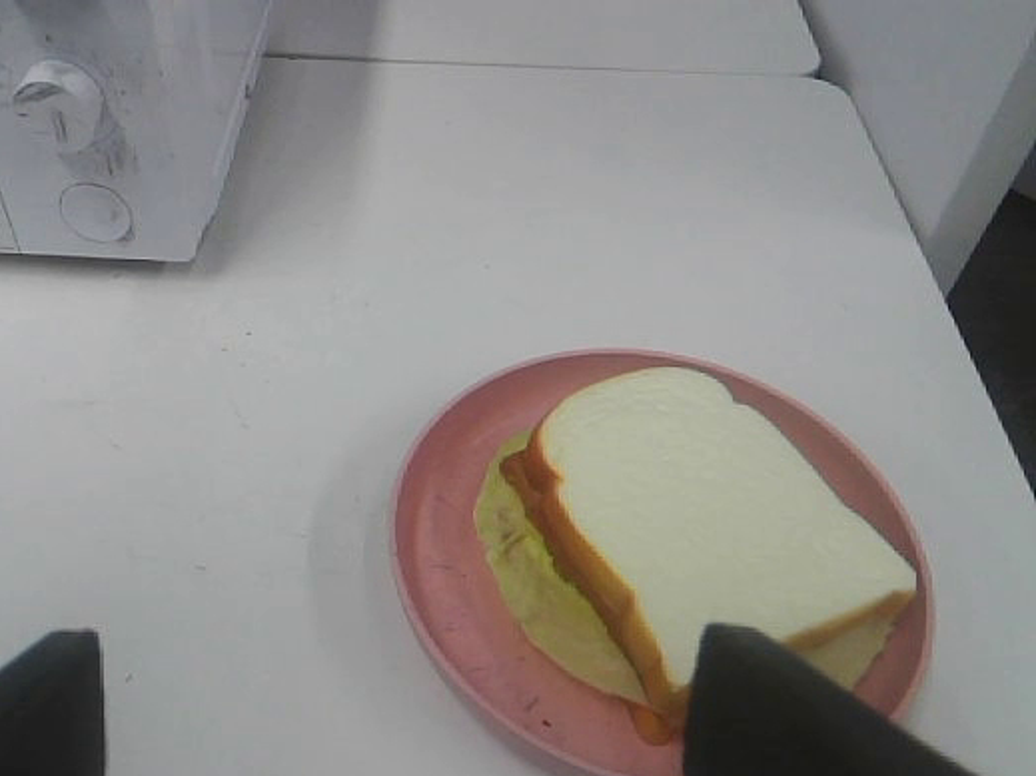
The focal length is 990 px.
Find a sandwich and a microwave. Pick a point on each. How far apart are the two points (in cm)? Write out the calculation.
Sandwich: pixel (657, 513), depth ≈ 37.7 cm
Microwave: pixel (58, 128), depth ≈ 44.8 cm
Gap across the image ≈ 30.0 cm
Depth gap = 44.8 − 37.7 = 7.1 cm
Straight-line distance = √(gap across the image² + depth gap²) = √(30.0² + 7.1²) = 30.8 cm
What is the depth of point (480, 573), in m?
0.408
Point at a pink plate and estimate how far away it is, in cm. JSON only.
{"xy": [462, 619], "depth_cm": 39.9}
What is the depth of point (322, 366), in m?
0.500
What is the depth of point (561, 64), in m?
0.690
